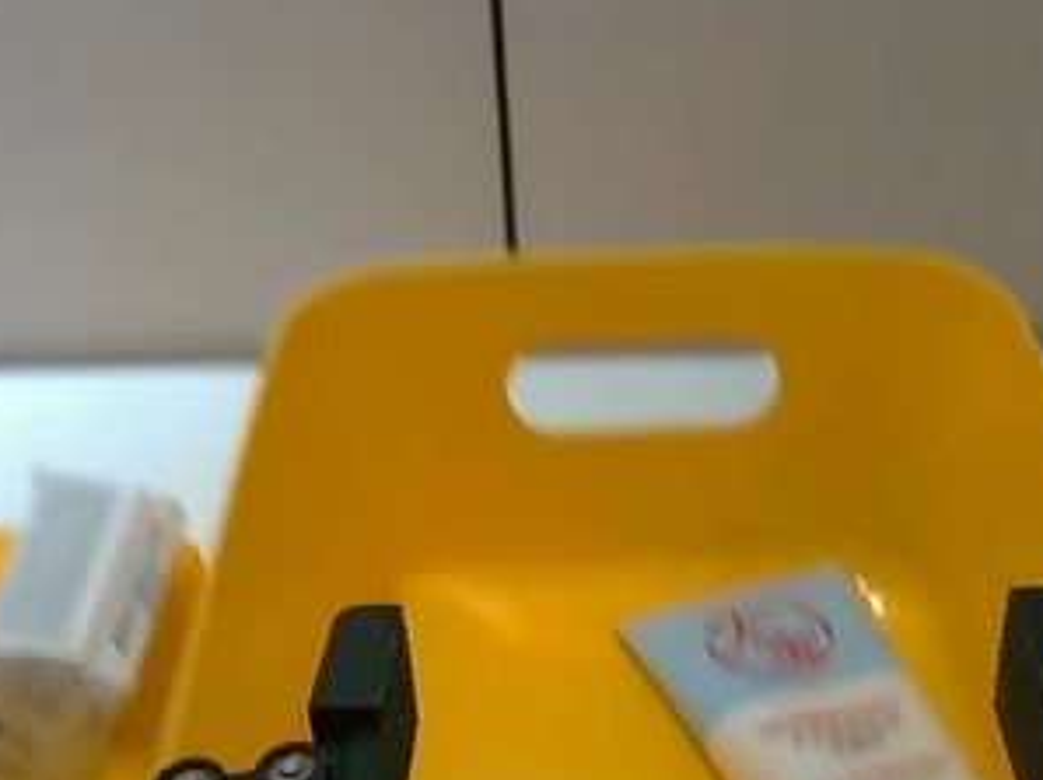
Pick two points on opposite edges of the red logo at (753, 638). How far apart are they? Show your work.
Real size ≈ 3.8 cm
Edges: (708, 638), (834, 638)
Apparent size = 834 - 708 = 126 px
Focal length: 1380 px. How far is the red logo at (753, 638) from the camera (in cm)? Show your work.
Distance from the camera = focal length * real size / apparent size = 1380 * 3.8 / 126 = 41.6 cm
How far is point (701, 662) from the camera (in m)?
0.406
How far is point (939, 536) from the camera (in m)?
0.412
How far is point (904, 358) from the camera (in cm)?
40.1
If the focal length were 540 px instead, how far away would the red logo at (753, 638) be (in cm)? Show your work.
Distance from the camera = focal length * real size / apparent size = 540 * 3.8 / 126 = 16.3 cm
